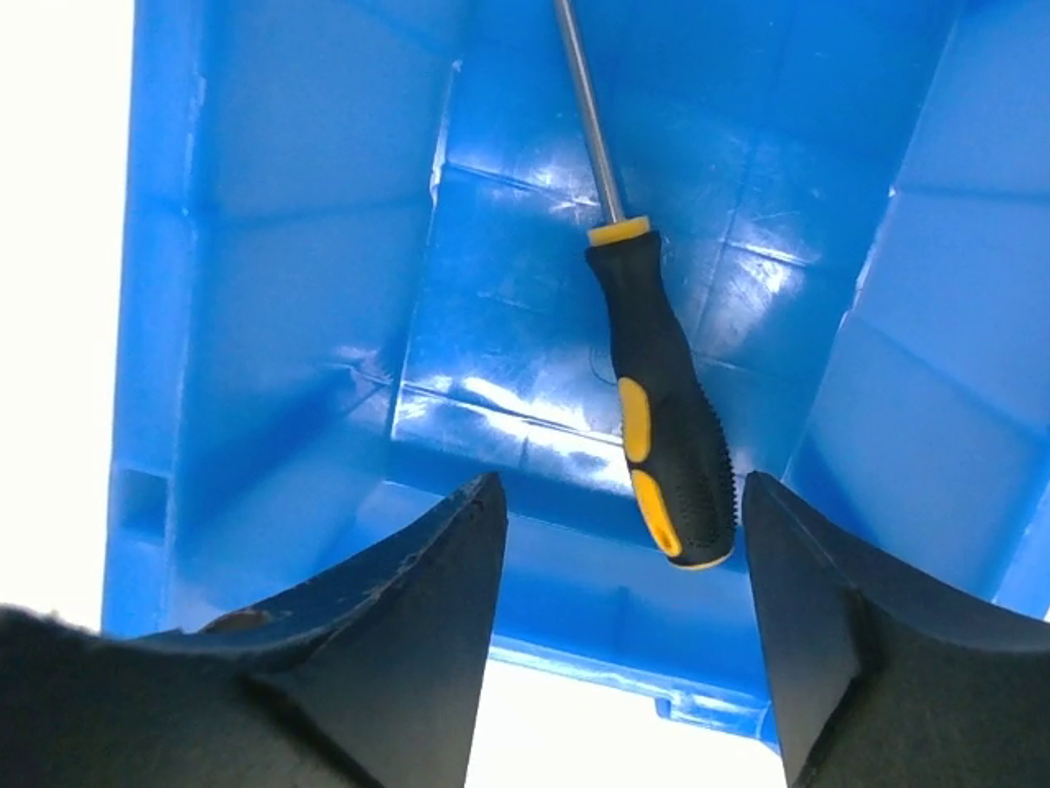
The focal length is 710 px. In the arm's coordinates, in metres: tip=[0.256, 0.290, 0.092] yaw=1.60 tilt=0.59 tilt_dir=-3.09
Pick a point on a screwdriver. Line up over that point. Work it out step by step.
Screwdriver: at (673, 434)
Going straight down, the gripper lands at: (631, 413)
Error right in the picture ≈ 0.011 m
Error up in the picture ≈ -0.005 m
Picture right, in the arm's axes = (cos(yaw), sin(yaw)) = (cos(1.60), sin(1.60)) = (-0.029, 1.000)
Picture up, in the arm's axes = (-sin(yaw), cos(yaw)) = (-1.000, -0.029)
Move = error right × picture right + error up × picture up = 0.011 × (-0.029, 1.000) + (-0.005) × (-1.000, -0.029) = (0.005, 0.011) m
Goal = tip + move = (0.256, 0.290) + (0.005, 0.011) = (0.261, 0.301) m
Distance to move = √(0.005² + 0.011²) = 0.012 m
Lined up already (within 0.02 m)? 0.012 < 0.02, so yes
